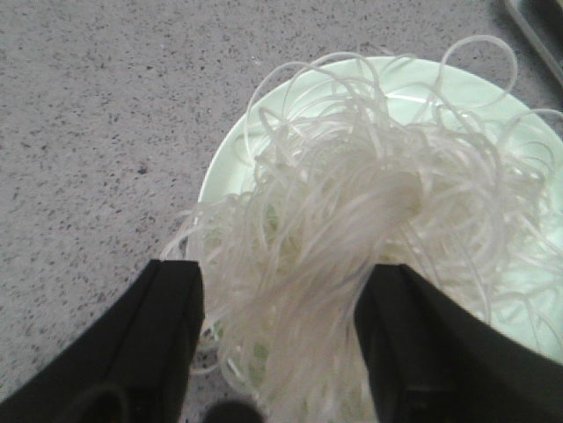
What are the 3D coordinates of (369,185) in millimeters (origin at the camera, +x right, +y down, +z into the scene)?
(32, -2, 160)

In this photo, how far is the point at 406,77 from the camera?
227 mm

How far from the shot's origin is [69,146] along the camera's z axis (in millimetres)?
237

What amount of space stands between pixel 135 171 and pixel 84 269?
0.180 feet

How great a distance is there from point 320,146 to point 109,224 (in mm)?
114

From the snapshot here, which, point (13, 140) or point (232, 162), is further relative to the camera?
point (13, 140)

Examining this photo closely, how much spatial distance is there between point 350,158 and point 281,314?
6.8 centimetres

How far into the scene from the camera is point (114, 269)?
212 mm

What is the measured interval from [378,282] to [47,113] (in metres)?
0.220

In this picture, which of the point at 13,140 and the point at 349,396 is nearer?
the point at 349,396

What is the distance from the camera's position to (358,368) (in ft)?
0.472

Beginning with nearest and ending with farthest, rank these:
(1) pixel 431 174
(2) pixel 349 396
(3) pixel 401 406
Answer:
(3) pixel 401 406, (2) pixel 349 396, (1) pixel 431 174

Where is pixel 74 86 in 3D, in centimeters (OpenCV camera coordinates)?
(-12.0, -6.0, 25.1)

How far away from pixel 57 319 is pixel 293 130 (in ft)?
0.470

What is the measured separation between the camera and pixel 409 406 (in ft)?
0.250

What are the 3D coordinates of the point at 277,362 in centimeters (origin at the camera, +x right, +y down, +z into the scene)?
(-0.2, 5.9, 15.1)

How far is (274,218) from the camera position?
183 millimetres

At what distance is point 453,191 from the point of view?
171mm

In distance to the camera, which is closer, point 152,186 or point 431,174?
point 431,174

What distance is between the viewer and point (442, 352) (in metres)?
0.082

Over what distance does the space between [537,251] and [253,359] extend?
0.448 feet

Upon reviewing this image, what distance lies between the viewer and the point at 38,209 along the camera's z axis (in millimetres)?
224

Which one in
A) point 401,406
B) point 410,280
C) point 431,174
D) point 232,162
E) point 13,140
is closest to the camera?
point 401,406
